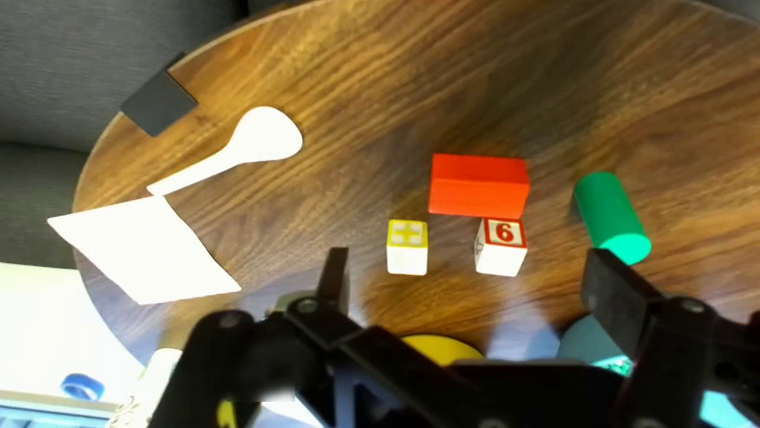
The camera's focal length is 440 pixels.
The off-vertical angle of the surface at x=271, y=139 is 89 deg.
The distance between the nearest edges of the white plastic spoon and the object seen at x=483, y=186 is 8cm.
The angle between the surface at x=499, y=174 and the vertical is 1 deg.
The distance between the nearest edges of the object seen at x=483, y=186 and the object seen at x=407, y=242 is 4cm.
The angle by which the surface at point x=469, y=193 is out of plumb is 88 deg.
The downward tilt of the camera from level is 46 deg.
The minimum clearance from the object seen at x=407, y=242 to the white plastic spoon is 9cm.
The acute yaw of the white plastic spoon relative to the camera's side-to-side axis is 34 deg.
